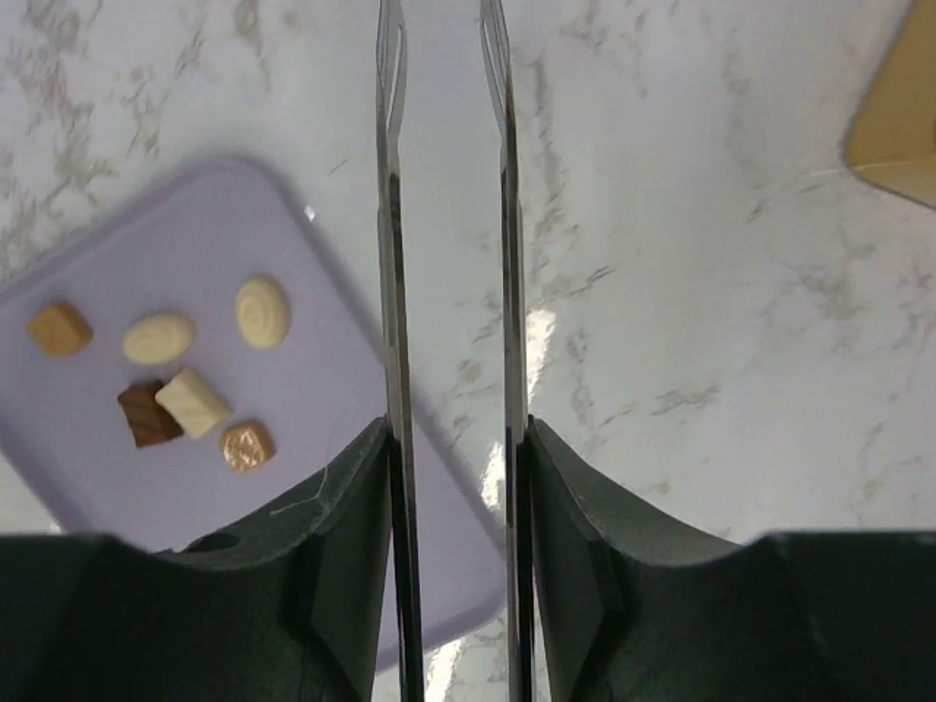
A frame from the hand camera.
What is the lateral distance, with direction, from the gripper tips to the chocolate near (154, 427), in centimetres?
left by 17.0 centimetres
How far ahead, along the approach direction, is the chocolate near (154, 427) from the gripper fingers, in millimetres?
about 93 millimetres
